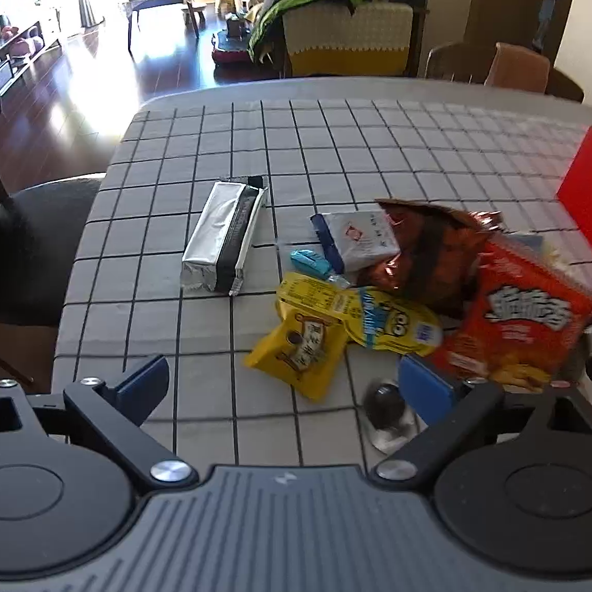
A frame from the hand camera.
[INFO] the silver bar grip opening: 48 millimetres
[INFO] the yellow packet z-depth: 234 millimetres
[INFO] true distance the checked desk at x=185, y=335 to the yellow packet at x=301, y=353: 87 millimetres
